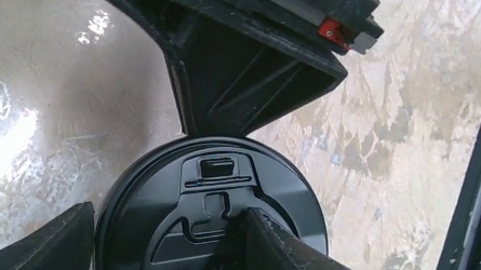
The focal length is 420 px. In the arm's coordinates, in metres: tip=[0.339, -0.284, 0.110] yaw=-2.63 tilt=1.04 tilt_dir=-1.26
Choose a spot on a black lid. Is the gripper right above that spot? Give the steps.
Black lid: at (171, 267)
Going straight down, the gripper lands at: (168, 215)
Error right in the picture: about 0.001 m
Error up in the picture: about -0.017 m
Picture right, in the arm's axes = (cos(yaw), sin(yaw)) = (cos(-2.63), sin(-2.63)) = (-0.872, -0.490)
Picture up, in the arm's axes = (-sin(yaw), cos(yaw)) = (0.490, -0.872)
Move = error right * picture right + error up * picture up = 0.001 * (-0.872, -0.490) + (-0.017) * (0.490, -0.872) = (-0.009, 0.014) m
Goal = tip + move = (0.339, -0.284) + (-0.009, 0.014) = (0.330, -0.270) m
Distance to move = sqrt((-0.009)^2 + 0.014^2) = 0.017 m
Lined up (within 0.02 m)? 0.017 < 0.02, so yes
